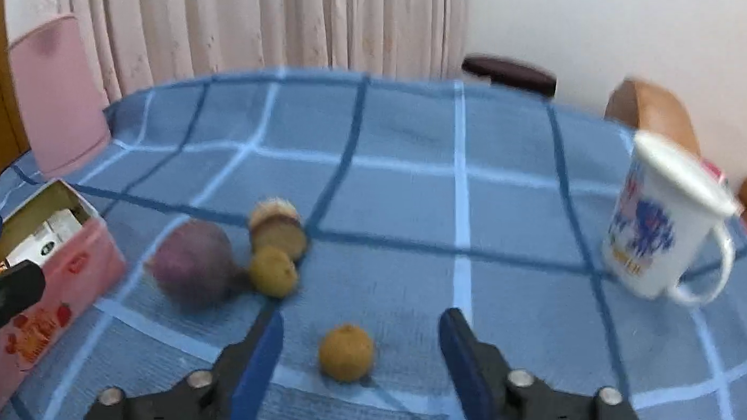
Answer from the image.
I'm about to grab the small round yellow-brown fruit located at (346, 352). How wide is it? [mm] Approximately 25 millimetres
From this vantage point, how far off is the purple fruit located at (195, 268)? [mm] Approximately 148 millimetres
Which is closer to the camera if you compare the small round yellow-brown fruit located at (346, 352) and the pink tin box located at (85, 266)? The small round yellow-brown fruit
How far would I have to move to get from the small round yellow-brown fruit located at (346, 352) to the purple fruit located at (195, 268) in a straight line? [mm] Approximately 84 millimetres
